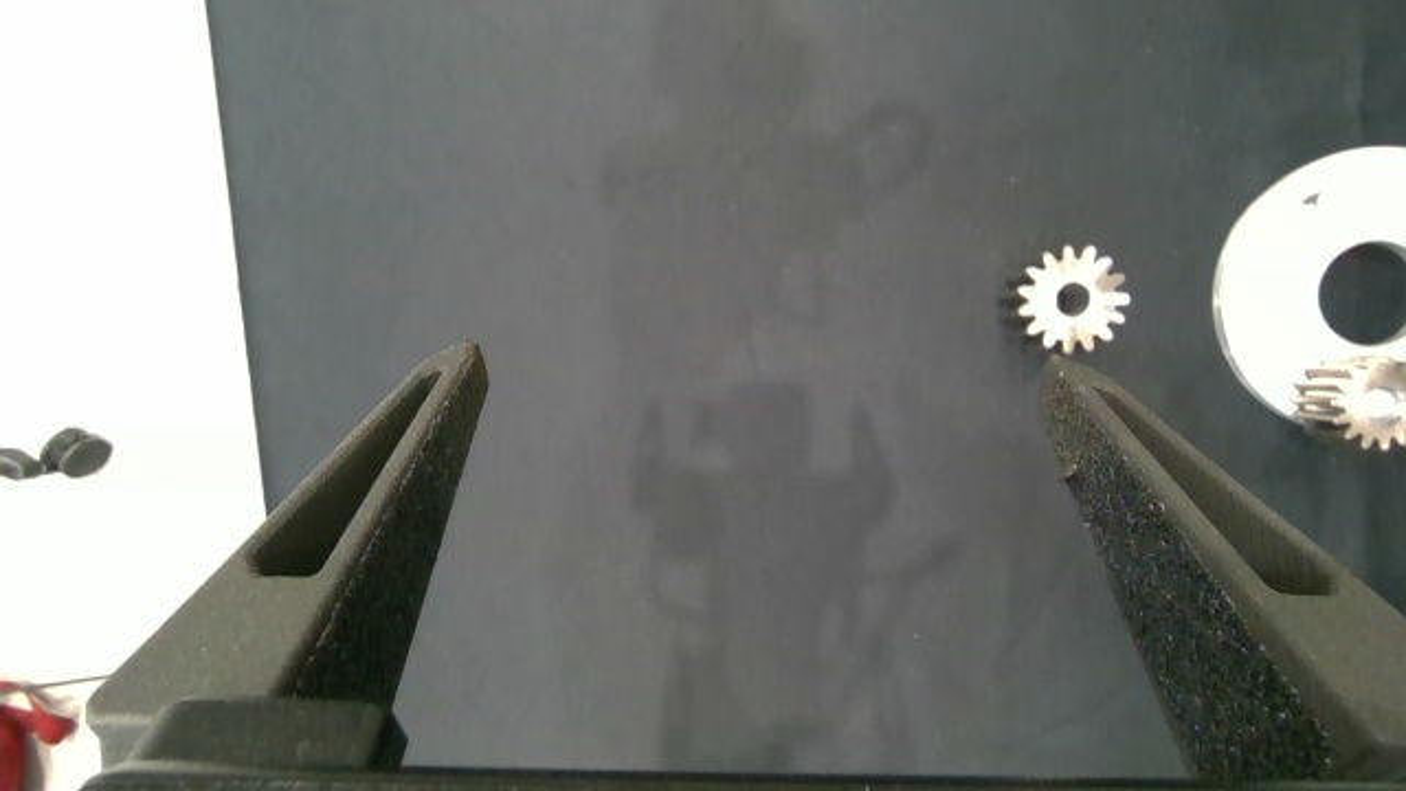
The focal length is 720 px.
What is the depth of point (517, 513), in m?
0.39
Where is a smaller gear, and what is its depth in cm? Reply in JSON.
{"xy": [1070, 297], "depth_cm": 35.3}
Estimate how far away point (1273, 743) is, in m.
0.07
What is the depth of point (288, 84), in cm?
39.0
